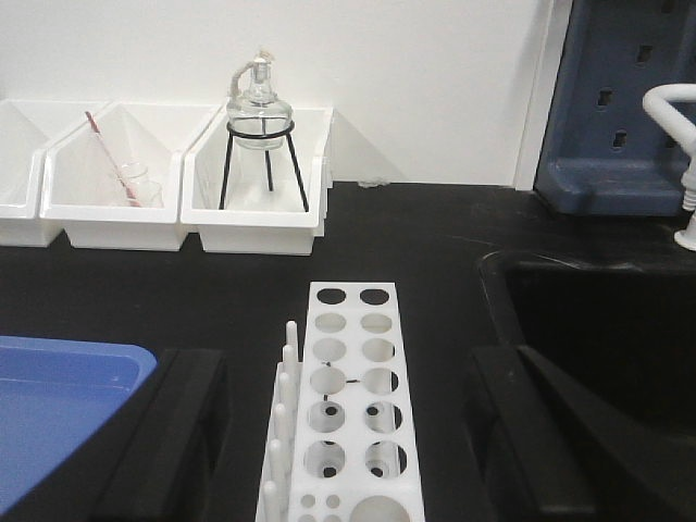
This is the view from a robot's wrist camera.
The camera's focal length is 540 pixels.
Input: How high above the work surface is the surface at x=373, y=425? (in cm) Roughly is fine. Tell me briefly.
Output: Its height is 9 cm.
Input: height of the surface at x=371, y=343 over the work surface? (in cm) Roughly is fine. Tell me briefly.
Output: It's 10 cm up.
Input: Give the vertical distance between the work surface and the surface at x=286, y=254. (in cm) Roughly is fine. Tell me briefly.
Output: Its height is 0 cm.
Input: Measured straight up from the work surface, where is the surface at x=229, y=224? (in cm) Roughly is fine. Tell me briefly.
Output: Its height is 6 cm.
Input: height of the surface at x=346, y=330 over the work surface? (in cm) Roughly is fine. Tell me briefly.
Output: Its height is 10 cm.
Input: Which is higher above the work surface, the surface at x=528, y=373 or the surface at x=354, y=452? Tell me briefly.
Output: It's the surface at x=528, y=373.
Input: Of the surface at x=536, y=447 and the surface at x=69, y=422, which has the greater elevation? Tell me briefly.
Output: It's the surface at x=536, y=447.
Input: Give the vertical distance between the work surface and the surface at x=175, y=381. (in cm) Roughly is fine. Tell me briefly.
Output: It's 28 cm up.
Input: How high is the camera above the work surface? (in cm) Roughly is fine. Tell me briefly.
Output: It's 36 cm up.
